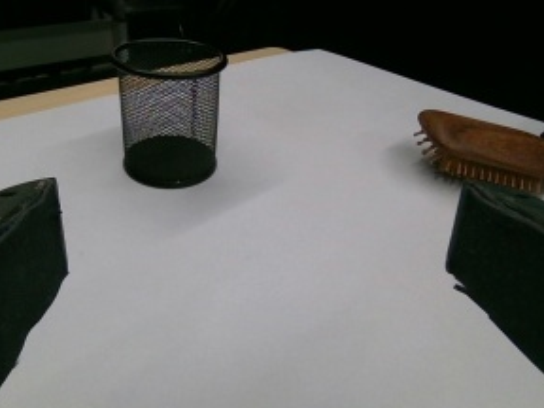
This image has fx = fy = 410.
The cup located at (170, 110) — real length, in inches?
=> 5.0 inches or so.
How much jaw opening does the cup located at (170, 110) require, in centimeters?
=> 7.5 centimeters wide.
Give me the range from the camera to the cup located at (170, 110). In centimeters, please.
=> Around 30.2 centimeters.
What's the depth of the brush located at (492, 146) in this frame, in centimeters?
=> Roughly 35.7 centimeters.
